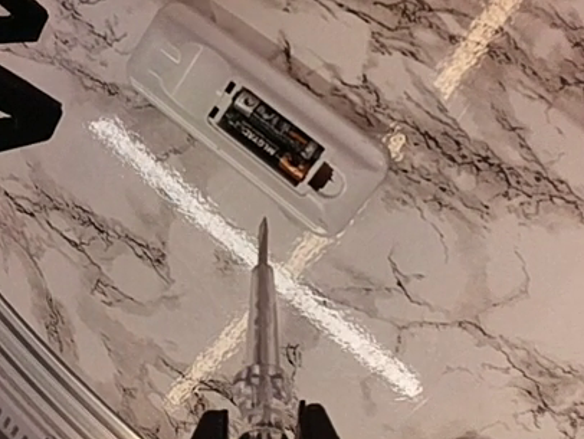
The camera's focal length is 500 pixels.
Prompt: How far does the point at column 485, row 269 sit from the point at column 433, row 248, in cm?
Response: About 2.7 centimetres.

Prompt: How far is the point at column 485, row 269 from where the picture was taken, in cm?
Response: Around 22.1 centimetres.

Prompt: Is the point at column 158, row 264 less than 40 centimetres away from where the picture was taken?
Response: Yes.

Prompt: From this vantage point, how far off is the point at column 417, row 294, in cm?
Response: The camera is 23.2 centimetres from the point at column 417, row 294.

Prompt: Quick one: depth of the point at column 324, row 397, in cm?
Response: Approximately 25.8 centimetres.

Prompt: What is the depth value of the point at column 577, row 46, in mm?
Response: Close to 188 millimetres.

